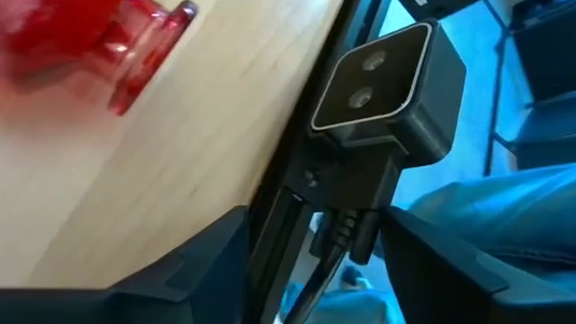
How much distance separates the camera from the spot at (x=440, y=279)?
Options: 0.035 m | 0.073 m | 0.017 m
0.073 m
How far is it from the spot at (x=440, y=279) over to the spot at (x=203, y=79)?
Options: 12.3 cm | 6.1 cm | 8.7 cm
8.7 cm
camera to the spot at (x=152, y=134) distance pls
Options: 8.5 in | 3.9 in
3.9 in
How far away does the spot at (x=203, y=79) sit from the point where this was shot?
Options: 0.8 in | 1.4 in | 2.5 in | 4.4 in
4.4 in
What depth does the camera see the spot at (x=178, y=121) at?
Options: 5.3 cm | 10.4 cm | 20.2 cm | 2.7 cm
10.4 cm
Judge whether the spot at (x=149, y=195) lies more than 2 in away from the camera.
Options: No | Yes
Yes
